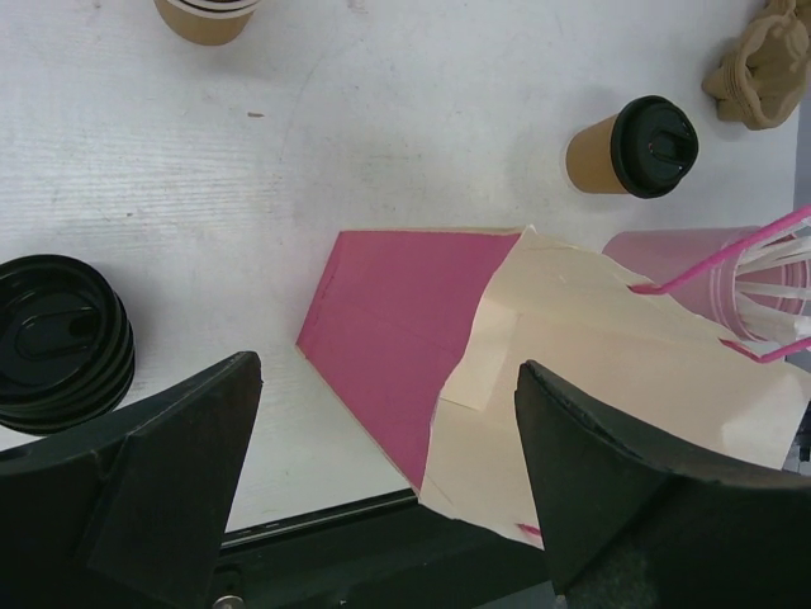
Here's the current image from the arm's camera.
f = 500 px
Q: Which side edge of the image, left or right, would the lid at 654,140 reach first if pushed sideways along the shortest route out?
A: right
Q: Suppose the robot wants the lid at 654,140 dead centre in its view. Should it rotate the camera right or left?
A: right
